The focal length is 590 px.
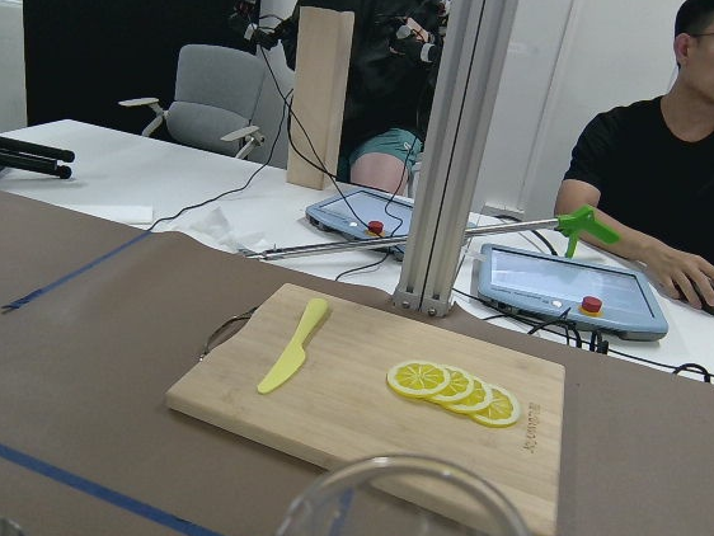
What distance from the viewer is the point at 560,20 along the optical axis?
2256 millimetres

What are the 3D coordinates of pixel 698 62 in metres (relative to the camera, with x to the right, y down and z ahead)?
(0.749, -0.451, 1.295)

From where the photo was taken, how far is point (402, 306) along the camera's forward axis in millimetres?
714

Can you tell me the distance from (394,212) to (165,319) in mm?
682

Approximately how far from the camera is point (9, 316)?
0.60 meters

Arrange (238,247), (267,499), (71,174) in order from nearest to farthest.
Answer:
(267,499) < (238,247) < (71,174)

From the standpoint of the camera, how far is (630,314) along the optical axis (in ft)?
3.15

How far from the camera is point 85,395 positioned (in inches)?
20.35

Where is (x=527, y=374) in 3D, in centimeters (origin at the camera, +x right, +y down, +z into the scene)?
(17.5, 10.9, 60.8)

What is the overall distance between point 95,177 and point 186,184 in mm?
193

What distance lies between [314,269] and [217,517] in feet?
1.97

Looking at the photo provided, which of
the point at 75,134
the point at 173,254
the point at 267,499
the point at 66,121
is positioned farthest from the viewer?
the point at 66,121

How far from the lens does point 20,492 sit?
1.379 feet

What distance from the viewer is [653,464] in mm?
538

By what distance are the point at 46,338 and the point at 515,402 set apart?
1.518 ft

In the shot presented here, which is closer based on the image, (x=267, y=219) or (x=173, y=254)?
(x=173, y=254)

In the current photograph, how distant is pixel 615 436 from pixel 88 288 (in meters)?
0.58

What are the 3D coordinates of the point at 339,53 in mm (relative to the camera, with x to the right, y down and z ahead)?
(-37, -467, 1273)

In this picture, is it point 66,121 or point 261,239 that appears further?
point 66,121

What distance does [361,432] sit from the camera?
49.8cm

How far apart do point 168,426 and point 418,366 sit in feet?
0.78

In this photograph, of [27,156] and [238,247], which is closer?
[238,247]

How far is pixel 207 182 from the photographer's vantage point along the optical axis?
1.34 meters
